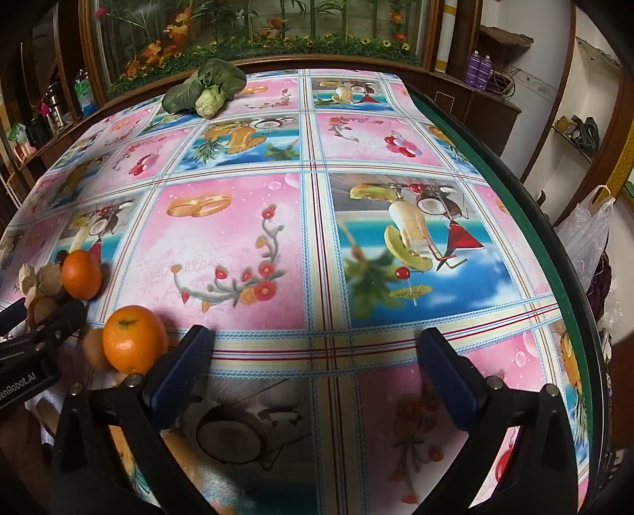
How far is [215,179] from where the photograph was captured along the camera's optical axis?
185mm

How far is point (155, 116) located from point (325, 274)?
1.437 feet

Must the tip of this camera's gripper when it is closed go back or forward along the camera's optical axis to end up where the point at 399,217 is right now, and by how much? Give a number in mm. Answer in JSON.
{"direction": "forward", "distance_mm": 32}

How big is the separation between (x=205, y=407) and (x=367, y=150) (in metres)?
0.239

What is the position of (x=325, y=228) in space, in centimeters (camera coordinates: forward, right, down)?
(15.3, 0.7, -2.0)

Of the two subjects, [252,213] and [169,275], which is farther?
[252,213]

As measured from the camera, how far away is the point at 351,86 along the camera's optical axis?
0.333 meters

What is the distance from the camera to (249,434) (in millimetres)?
84

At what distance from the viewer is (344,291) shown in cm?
12.7

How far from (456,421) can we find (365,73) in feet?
1.676

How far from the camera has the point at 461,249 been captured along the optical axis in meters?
0.146

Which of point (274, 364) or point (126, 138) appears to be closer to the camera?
point (274, 364)

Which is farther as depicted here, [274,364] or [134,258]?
[134,258]

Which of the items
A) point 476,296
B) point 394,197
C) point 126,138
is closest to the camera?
point 476,296

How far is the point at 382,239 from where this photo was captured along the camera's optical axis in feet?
0.489

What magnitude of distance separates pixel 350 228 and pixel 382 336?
72mm

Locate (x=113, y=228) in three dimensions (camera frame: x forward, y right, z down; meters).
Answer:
(0.153, -0.171, -0.028)

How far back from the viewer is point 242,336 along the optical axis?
0.111 m

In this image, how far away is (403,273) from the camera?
0.134m

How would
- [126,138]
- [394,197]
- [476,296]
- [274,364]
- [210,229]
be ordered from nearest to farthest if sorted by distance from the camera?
[274,364] → [476,296] → [210,229] → [394,197] → [126,138]

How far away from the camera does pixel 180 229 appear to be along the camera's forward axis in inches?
5.97

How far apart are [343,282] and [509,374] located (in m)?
0.116

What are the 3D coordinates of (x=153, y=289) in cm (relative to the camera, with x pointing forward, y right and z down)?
(12.4, -9.7, 1.7)

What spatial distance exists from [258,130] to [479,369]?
0.963ft

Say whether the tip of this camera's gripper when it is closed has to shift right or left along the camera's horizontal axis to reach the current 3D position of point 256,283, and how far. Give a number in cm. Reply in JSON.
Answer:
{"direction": "left", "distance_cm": 3.2}

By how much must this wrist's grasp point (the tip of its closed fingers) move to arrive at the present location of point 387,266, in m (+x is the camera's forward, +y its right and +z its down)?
(0.008, 0.041, -0.034)

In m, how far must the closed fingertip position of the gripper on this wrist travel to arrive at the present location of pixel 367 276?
0.040
